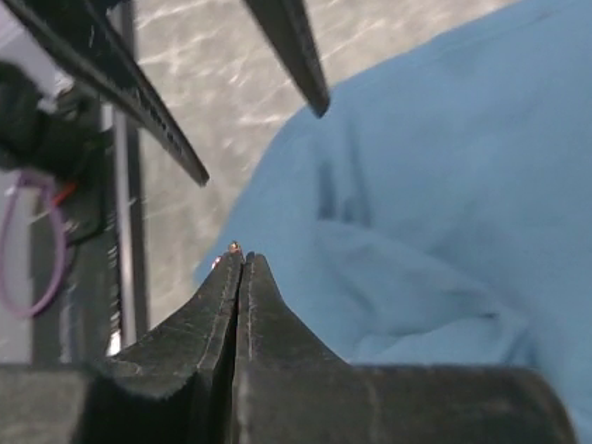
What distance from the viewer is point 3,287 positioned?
595 millimetres

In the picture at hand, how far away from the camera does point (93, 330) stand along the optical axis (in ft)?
1.666

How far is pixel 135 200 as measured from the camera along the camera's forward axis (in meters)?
0.533

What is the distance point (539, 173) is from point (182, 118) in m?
0.324

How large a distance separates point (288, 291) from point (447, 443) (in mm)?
381

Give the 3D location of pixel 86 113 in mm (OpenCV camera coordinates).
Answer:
(-231, -120, 592)

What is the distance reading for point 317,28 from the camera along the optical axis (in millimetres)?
471

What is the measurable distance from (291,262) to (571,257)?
0.606 ft

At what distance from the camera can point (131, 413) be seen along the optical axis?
0.140 feet

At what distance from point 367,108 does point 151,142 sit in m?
0.233

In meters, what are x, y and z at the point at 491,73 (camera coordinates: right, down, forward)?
(0.133, -0.101, 0.380)

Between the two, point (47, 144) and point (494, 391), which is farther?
point (47, 144)

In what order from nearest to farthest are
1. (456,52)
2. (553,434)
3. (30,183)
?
(553,434), (456,52), (30,183)

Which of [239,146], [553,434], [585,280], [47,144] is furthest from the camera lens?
[47,144]

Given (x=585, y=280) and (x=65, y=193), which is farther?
(x=65, y=193)

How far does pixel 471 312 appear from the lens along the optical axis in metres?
0.316

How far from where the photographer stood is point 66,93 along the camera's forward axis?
24.43 inches

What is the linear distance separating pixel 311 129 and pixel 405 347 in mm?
189

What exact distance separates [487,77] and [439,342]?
0.185m

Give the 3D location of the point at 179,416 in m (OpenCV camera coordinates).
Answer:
(-0.010, 0.016, 0.046)

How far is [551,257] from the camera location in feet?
1.091

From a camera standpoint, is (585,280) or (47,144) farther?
(47,144)

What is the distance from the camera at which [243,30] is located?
0.517 metres
